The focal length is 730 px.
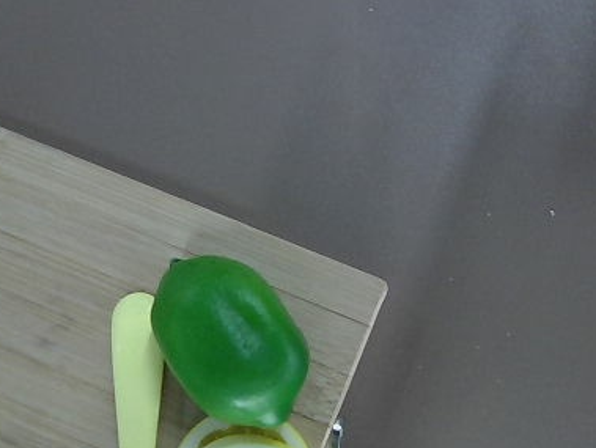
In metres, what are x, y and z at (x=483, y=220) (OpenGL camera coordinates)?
(0.082, 0.002, -0.316)

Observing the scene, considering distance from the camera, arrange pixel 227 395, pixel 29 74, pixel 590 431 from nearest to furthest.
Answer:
pixel 227 395 < pixel 590 431 < pixel 29 74

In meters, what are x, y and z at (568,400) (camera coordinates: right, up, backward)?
(0.116, -0.075, -0.299)

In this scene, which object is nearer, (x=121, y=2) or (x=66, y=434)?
(x=66, y=434)

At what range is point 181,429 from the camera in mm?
299

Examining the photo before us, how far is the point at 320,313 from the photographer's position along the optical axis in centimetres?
30.2

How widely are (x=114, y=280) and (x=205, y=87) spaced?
9.6 cm

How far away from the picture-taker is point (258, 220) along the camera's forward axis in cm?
32.6

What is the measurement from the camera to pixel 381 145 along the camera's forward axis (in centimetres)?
32.7

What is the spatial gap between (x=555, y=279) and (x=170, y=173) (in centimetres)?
17.7

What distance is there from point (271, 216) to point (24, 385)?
0.415 feet

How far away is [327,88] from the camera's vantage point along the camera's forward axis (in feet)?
1.094

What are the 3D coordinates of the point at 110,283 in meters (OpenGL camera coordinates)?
(-0.079, -0.026, -0.315)

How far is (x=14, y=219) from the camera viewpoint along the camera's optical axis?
326mm

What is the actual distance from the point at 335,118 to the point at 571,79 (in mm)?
107

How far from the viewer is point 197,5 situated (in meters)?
0.346

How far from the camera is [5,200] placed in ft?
1.075

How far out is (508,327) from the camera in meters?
0.307

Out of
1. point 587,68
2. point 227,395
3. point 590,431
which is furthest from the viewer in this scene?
point 587,68

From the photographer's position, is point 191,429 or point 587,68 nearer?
point 191,429

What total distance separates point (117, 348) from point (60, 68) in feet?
0.441

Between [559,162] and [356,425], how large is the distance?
5.75 inches
